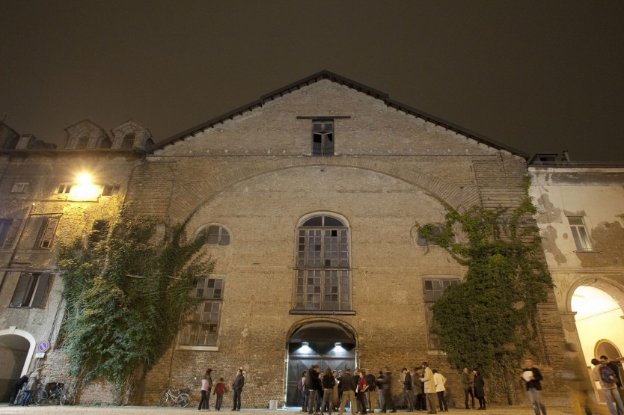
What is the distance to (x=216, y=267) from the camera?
51.7 feet

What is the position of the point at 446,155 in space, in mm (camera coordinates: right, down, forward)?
(6411, -2500, 17812)

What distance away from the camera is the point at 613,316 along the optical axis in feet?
55.5

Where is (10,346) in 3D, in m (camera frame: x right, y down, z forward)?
(-12.85, 5.92, 15.79)

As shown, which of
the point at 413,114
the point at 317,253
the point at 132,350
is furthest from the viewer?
the point at 413,114

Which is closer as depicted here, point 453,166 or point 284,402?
point 284,402

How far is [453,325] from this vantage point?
45.6 ft

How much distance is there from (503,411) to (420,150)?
1128 cm

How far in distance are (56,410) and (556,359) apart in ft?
53.5

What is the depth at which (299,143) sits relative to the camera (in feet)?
60.8

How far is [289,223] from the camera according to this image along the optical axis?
16603 mm

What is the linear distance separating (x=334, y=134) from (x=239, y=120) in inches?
193

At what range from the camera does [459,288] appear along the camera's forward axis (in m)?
14.5

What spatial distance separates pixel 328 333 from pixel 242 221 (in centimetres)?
618

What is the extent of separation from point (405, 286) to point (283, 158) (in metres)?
8.18

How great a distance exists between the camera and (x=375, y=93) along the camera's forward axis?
64.2 feet

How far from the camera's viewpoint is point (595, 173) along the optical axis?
16813 millimetres

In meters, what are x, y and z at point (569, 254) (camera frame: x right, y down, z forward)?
(10.64, 1.95, 15.33)

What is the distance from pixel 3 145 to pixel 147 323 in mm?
14071

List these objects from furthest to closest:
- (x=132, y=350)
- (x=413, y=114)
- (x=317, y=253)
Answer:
(x=413, y=114) → (x=317, y=253) → (x=132, y=350)

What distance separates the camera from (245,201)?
17210 mm

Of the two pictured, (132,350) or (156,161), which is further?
(156,161)

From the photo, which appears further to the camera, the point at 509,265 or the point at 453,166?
the point at 453,166
